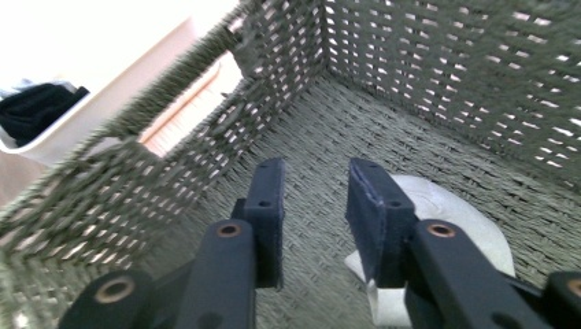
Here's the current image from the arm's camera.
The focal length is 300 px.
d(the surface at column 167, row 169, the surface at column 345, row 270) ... 13.9 centimetres
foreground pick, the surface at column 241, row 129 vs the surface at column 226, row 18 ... The surface at column 226, row 18
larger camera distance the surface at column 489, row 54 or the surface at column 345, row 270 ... The surface at column 345, row 270
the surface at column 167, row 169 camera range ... 20.1 centimetres
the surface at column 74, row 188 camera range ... 15.8 centimetres
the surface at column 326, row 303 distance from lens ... 19.5 centimetres
